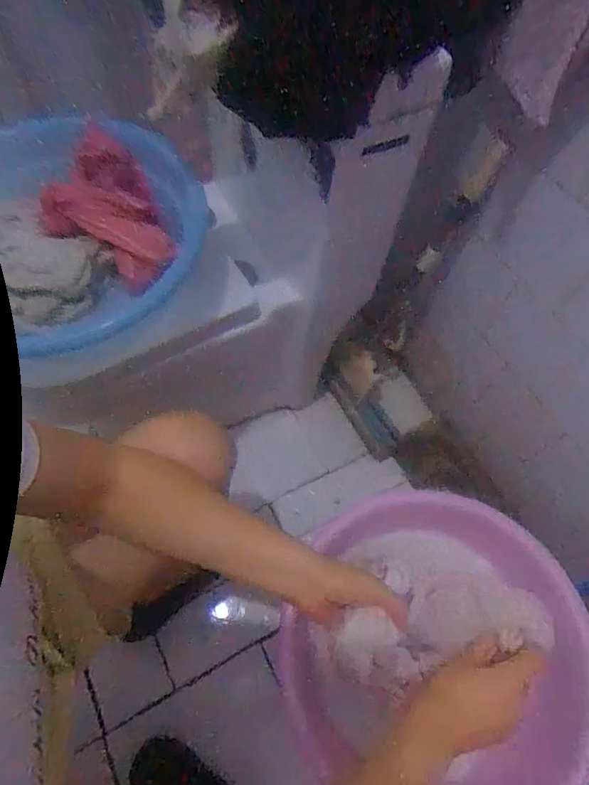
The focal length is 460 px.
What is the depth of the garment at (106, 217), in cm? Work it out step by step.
Endpoints: (51, 182), (170, 262)
Actual size ≈ 19.5 cm
Size in the image = √((170 − 51)² + (262 − 182)²) = 143 px
Depth = focal length × actual size / size in the image = 460 × 19.5 / 143 = 62.7 cm
